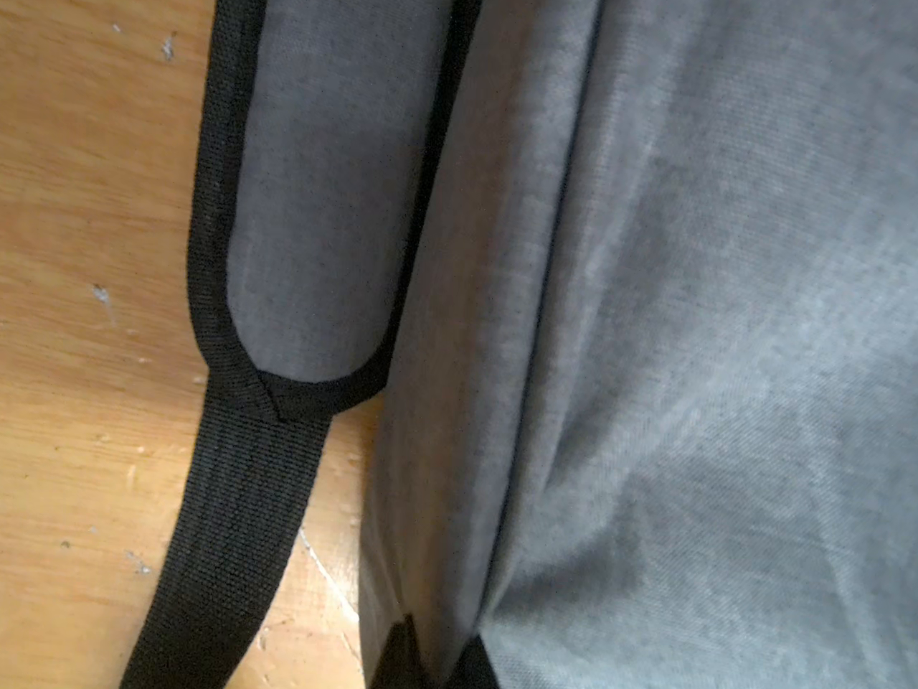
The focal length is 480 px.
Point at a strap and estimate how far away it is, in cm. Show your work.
Location: (252, 475)
Edges: (156, 592), (260, 623)
Span in the image = √((260 − 156)² + (623 − 592)²) = 109 px
Physical span ≈ 3.1 cm
Depth = focal length × physical span / span in the image = 480 × 3.1 / 109 = 13.7 cm
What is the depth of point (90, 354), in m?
0.127
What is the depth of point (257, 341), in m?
0.126
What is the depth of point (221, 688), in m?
0.145
